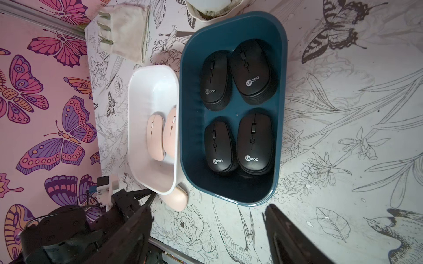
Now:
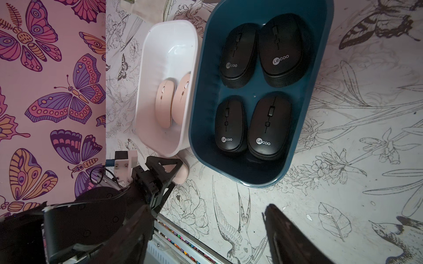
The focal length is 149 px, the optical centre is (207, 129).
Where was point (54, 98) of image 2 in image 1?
[45, 146]
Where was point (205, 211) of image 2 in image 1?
[210, 234]
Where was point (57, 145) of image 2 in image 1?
[52, 193]
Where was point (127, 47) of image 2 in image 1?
[112, 84]
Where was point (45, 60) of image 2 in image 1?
[33, 111]
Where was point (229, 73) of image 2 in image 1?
[209, 98]
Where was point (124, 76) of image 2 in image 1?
[113, 112]
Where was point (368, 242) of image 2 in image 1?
[368, 239]
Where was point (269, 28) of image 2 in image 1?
[238, 53]
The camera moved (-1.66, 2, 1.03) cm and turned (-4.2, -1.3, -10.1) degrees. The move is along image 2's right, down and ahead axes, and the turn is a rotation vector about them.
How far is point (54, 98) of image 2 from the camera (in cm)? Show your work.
Same point in image 1: (45, 146)
Lens distortion: small
Corrected for the turn = (45, 146) rotated by (4.2, 1.3, 10.1) degrees = (52, 107)
Shift in y = 107 − 98 = 9 px, too small to triangulate
Depth by eye ≈ 53.6 cm
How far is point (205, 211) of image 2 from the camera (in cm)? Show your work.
Same point in image 1: (210, 234)
Lens distortion: small, but non-square pixels can throw off triangulation
Depth by eye ≈ 33.7 cm
